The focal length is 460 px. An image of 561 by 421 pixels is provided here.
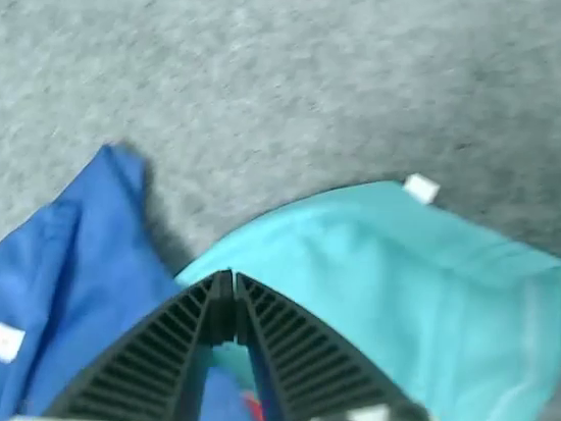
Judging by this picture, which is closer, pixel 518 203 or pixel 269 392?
pixel 269 392

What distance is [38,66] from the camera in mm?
263

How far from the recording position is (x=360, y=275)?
0.216m

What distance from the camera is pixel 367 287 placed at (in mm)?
215

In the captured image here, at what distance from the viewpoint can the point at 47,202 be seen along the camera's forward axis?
263mm

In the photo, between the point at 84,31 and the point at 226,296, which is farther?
the point at 84,31

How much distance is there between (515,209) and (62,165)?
0.243m

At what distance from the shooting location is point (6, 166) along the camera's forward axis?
268 mm

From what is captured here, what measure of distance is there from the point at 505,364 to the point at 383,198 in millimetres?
92

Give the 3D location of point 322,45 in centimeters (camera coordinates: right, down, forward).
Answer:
(2.2, -8.6, 24.0)

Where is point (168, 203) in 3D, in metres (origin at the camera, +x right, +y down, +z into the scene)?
(-0.062, -0.004, 0.255)

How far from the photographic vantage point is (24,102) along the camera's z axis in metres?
0.265

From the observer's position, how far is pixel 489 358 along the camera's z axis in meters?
0.218

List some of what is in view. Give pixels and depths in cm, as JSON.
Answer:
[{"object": "teal shirt", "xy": [395, 285], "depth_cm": 21.5}, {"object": "blue shirt", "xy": [49, 285], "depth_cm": 22.6}]

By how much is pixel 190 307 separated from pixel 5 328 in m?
0.164

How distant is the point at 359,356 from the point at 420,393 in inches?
5.52

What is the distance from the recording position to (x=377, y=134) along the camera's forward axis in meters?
0.239
